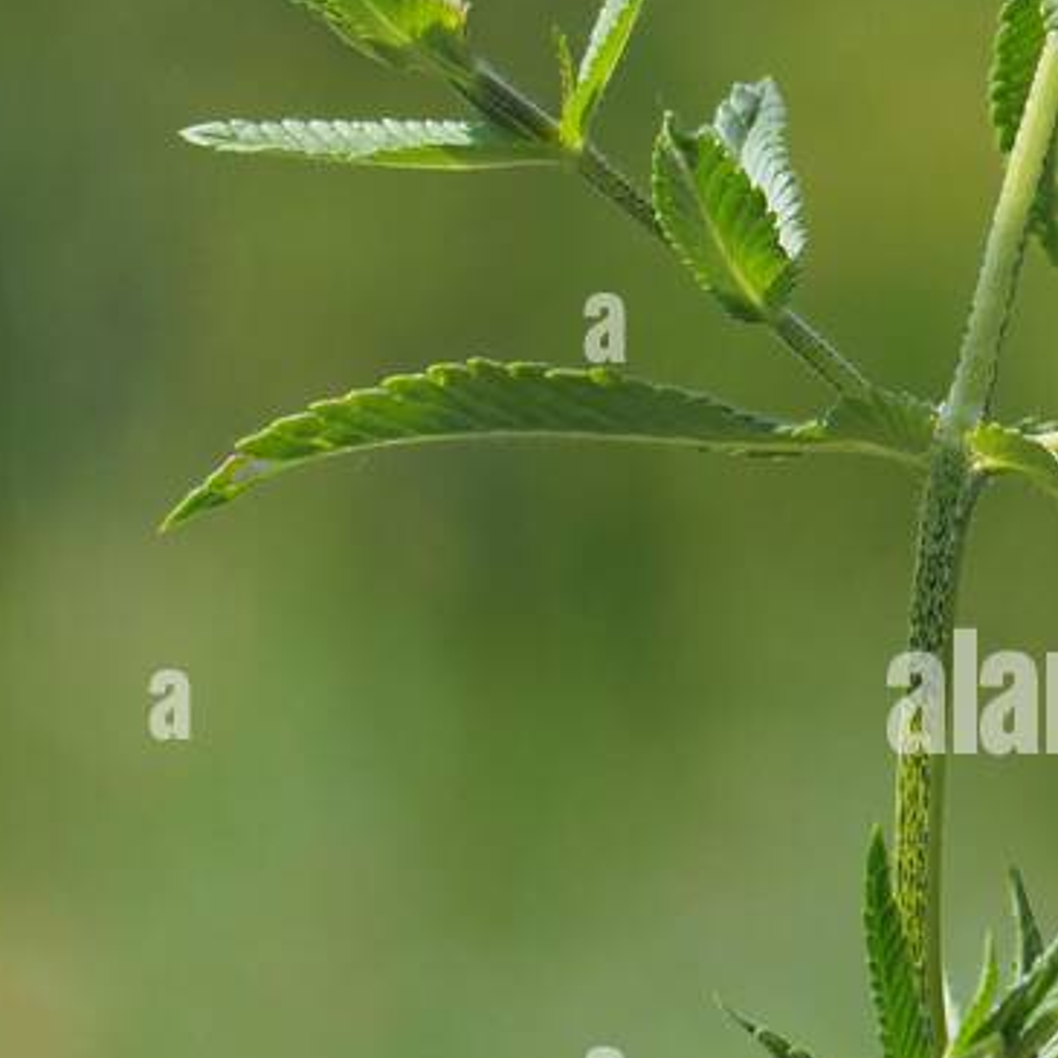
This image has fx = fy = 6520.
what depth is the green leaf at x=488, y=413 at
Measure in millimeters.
494 mm
